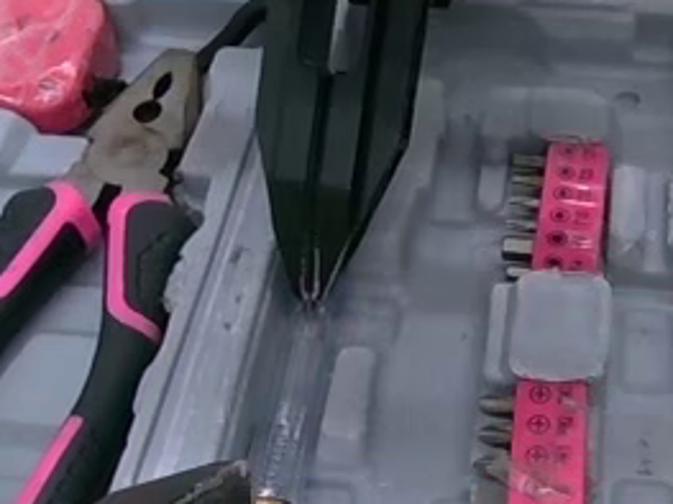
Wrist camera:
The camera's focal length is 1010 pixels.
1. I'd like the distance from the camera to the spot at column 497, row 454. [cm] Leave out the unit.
21.3
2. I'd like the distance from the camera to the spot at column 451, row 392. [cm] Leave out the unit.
22.9
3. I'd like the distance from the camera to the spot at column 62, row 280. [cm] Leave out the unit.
26.6
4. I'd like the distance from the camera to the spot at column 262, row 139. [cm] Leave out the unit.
23.4
